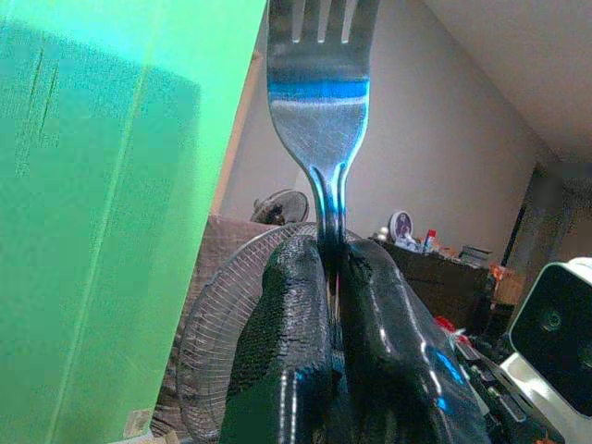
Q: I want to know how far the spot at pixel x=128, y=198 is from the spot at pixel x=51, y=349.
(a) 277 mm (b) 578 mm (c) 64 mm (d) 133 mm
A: d
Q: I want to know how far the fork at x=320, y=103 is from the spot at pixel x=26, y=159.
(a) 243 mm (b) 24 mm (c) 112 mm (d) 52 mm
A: a
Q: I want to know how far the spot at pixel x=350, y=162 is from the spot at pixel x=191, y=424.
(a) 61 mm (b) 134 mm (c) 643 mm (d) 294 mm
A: c
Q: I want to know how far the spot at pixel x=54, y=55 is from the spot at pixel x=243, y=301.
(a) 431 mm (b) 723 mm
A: a
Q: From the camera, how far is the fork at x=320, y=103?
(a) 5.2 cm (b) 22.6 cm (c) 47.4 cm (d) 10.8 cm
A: d
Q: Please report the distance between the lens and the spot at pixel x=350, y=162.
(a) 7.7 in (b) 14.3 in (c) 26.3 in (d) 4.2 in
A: d
